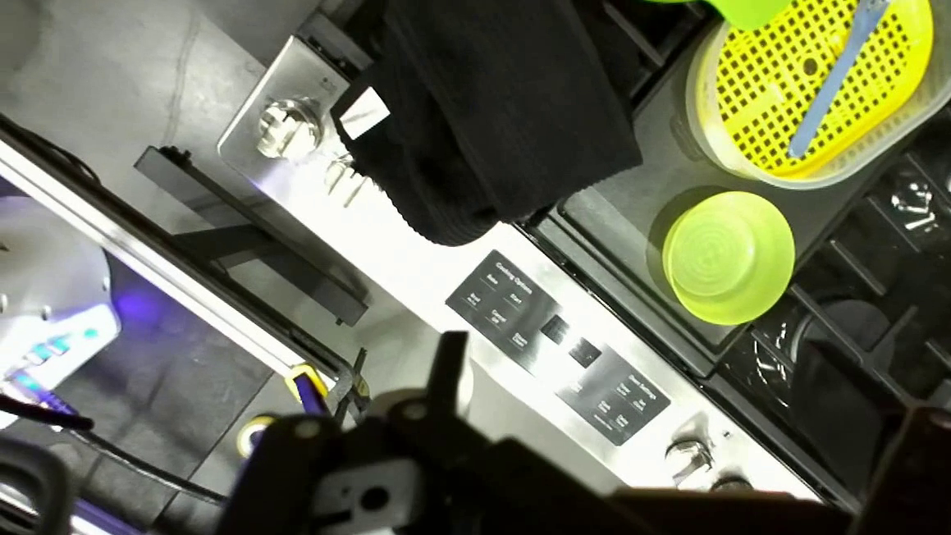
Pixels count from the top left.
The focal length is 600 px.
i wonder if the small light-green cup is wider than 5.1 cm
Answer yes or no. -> yes
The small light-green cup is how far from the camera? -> about 57.8 cm
